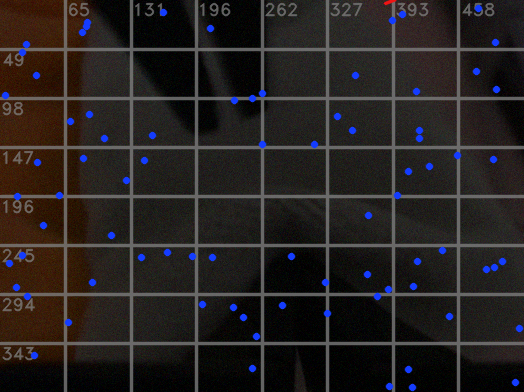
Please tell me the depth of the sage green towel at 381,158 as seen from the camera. 0.109 m
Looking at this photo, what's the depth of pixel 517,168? 0.226 m
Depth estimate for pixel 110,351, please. 0.088 m
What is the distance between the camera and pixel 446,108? 0.240 m
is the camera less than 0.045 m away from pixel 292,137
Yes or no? No
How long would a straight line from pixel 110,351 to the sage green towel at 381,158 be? 0.077 m
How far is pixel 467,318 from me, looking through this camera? 0.105 m
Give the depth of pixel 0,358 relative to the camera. 0.105 m
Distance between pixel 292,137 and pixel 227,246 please 0.036 m
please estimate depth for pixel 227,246 0.092 m
